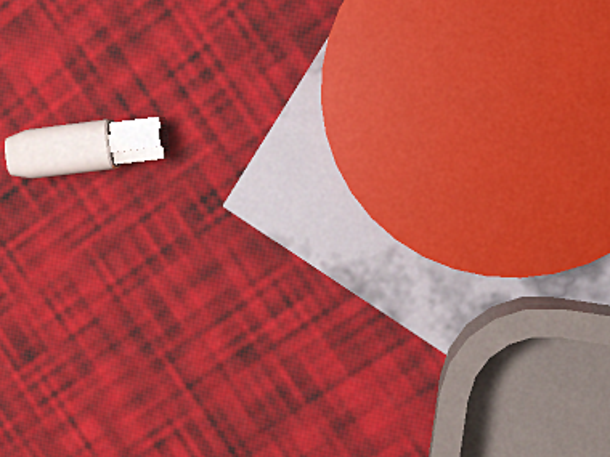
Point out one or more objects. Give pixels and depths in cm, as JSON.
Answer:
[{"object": "coaster", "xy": [517, 85], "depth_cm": 25.6}, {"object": "plug", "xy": [85, 146], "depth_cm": 26.7}]

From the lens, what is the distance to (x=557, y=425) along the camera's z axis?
0.867ft

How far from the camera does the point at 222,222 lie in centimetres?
27.5

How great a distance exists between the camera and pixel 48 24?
277mm

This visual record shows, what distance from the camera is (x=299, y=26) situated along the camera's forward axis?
267mm

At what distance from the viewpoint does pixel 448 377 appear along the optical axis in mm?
252

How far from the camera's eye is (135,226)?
27.9 centimetres

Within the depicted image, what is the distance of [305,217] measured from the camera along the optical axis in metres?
0.272

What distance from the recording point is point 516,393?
265mm
